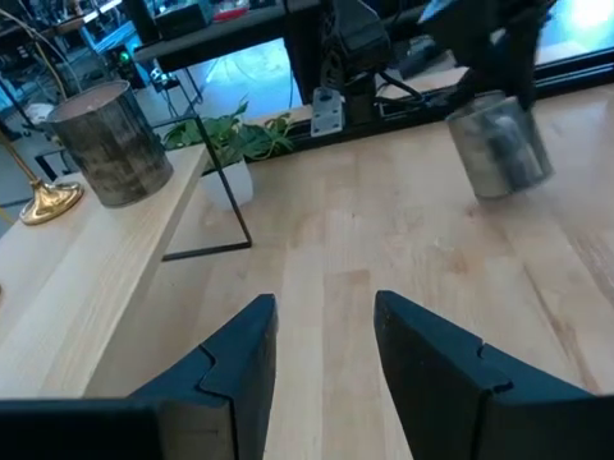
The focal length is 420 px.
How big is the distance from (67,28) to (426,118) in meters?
4.416

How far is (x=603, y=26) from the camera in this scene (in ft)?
2.290

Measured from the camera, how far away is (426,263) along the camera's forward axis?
0.420 metres

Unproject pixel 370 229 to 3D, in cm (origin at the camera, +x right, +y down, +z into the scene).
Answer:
(7.2, -0.1, 48.1)

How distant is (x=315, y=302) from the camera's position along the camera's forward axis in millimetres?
417

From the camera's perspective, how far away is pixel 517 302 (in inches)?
14.21

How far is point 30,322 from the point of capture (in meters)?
0.272

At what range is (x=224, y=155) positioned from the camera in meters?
0.524

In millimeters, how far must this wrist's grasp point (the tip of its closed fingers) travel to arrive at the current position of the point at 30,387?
212

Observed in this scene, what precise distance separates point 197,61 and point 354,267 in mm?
724

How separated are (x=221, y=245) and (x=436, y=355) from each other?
1.555ft

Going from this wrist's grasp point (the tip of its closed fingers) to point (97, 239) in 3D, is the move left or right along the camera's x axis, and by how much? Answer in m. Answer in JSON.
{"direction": "left", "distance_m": 0.177}

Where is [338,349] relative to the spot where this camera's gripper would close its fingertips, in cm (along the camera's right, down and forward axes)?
(2.4, 8.6, 25.9)

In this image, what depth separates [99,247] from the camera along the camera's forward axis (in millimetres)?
324

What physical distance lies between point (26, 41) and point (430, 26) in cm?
439.7

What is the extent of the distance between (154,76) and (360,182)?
2.362ft

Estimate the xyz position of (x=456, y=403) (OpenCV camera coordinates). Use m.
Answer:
(0.024, 0.028, 0.067)

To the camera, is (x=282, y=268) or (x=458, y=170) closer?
(x=282, y=268)

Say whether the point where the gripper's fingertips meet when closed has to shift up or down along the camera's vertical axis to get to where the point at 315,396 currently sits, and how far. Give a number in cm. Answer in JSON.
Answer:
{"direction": "down", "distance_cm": 11.7}

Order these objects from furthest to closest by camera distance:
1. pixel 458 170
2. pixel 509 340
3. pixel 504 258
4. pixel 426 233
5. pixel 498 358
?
pixel 458 170 → pixel 426 233 → pixel 504 258 → pixel 509 340 → pixel 498 358

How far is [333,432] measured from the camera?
1.029 feet

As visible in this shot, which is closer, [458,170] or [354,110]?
[458,170]

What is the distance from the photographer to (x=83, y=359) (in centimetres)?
23.4

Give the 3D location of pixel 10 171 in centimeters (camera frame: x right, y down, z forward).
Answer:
(-241.9, -47.7, 322.9)

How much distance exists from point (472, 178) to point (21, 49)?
14.988ft

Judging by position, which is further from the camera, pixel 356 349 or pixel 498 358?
pixel 356 349

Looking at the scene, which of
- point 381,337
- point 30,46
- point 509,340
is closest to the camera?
point 381,337
